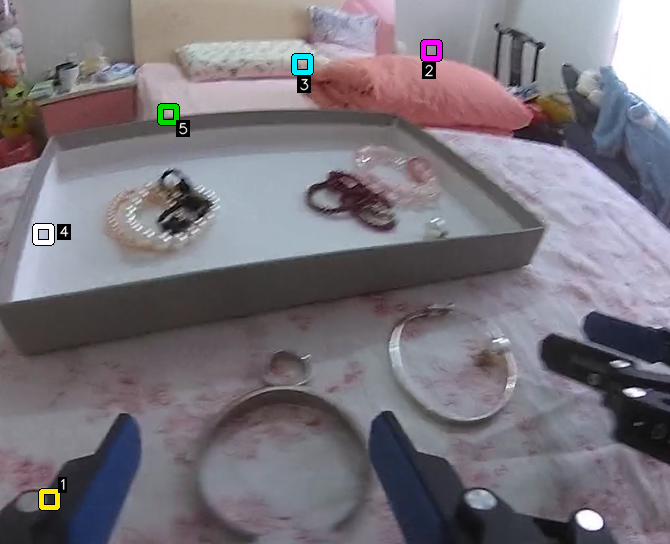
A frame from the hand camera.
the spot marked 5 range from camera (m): 1.22
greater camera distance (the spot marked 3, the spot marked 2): spot marked 2
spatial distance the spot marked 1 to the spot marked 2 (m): 3.04
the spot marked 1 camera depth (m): 0.06
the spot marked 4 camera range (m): 0.21
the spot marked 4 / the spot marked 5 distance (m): 1.19
